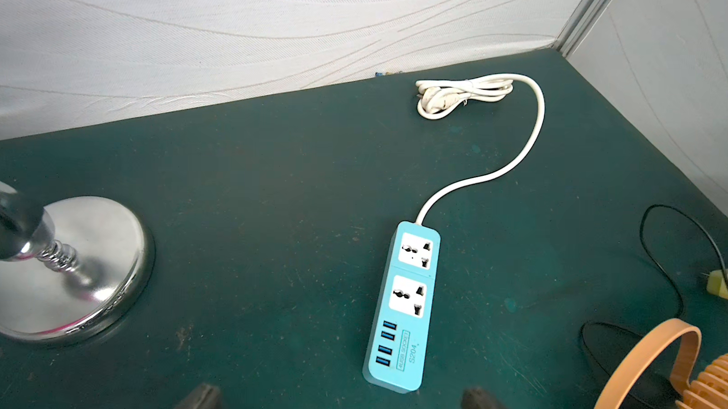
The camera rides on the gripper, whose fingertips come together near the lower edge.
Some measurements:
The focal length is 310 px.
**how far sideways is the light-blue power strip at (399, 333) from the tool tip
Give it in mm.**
Probably 53 mm to the right.

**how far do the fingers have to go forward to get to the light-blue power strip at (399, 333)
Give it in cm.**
15.3 cm in the pointing direction.

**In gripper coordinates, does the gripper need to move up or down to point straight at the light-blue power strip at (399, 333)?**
You'd move down.

